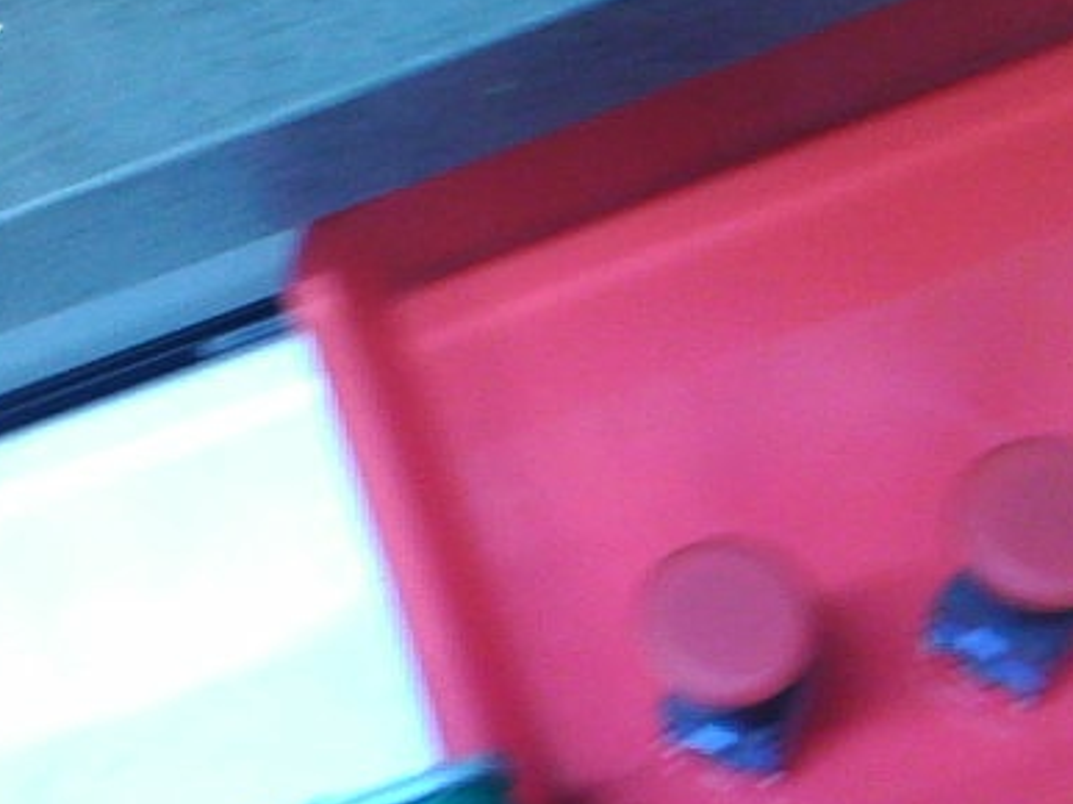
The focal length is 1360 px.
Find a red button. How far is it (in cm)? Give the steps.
Pixel: (730, 630)
Endpoints: (641, 622), (813, 622)
Size in pixels = 813 - 641 = 172 px
Physical size: about 3.5 cm
Distance = focal length * physical size / size in pixels = 1360 * 3.5 / 172 = 27.7 cm
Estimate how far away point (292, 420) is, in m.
0.410
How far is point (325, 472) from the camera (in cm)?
40.2
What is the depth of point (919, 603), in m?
0.355
